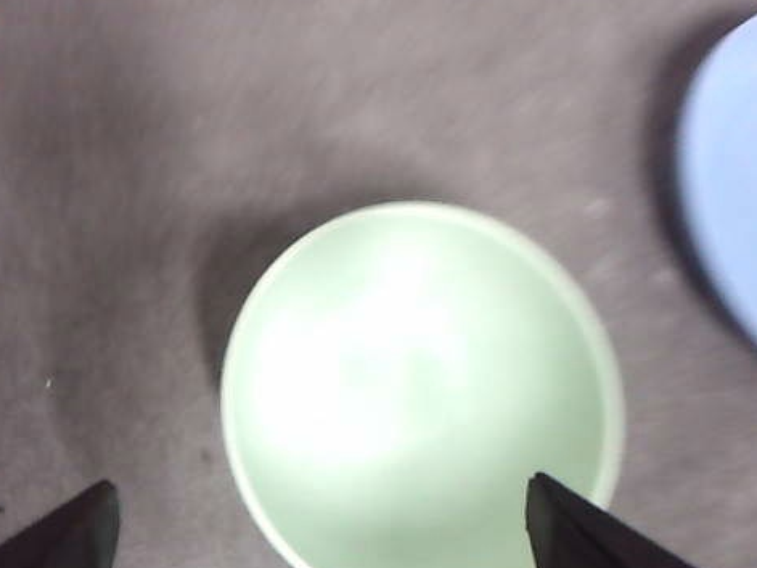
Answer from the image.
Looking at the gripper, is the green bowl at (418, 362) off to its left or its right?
right
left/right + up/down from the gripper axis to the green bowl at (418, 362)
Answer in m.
right by 0.036 m; down by 0.047 m
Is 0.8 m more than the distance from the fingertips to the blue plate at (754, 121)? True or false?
true
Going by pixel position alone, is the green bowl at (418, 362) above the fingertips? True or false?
true
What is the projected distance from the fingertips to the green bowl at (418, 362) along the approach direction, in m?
0.164 m
